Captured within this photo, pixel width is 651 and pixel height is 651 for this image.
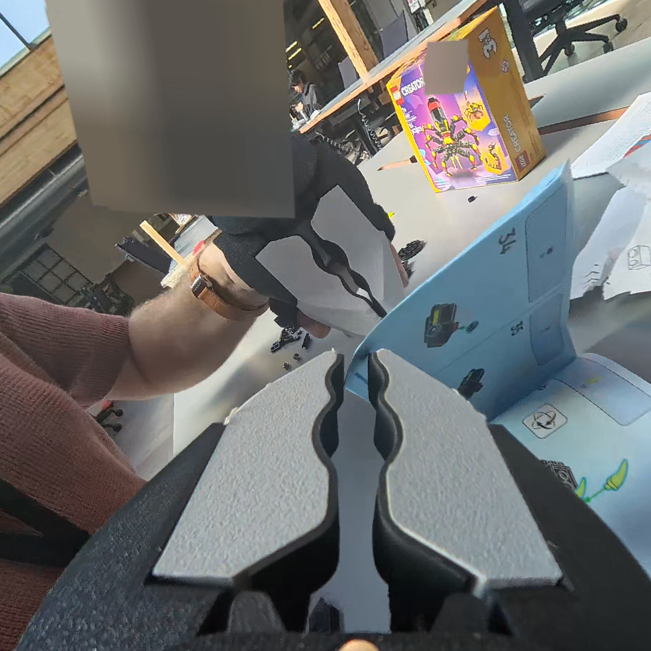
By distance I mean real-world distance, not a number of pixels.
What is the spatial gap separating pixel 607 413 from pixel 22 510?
1.142ft

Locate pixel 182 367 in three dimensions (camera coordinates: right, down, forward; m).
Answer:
(-0.143, 0.049, 0.423)

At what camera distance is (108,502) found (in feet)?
1.055

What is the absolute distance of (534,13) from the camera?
9.788 feet

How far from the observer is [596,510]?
0.499 ft

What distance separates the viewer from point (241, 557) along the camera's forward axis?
61mm

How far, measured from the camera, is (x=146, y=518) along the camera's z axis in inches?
2.74

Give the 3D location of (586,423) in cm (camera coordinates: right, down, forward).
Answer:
(12.8, 5.0, 18.3)

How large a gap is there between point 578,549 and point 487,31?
0.463 m

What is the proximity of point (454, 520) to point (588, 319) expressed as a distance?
0.730 feet

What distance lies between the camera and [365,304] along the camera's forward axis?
20.9 centimetres

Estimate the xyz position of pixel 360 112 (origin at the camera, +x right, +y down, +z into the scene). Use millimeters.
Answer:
(348, -1861, 4036)

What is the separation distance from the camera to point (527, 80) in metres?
2.521

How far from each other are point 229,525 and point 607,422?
0.188m

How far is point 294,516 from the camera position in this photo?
0.224ft

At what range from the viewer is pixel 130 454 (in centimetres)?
311.4

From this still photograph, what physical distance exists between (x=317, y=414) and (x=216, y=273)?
258 millimetres

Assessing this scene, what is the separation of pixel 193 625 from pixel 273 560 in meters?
0.014
